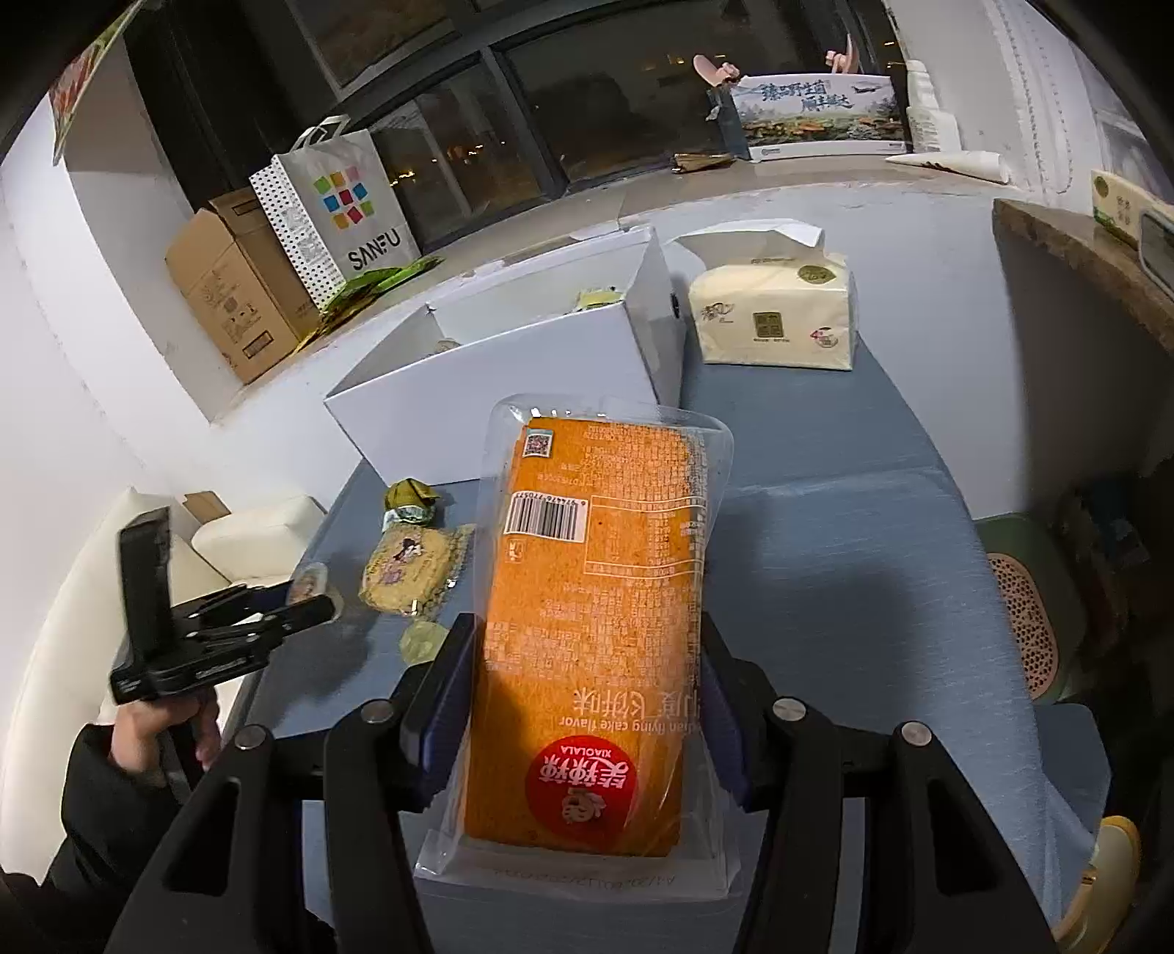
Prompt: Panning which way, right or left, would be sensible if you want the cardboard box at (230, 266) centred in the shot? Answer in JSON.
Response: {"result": "left"}

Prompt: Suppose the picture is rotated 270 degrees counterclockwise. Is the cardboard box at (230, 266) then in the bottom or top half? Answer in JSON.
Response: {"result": "top"}

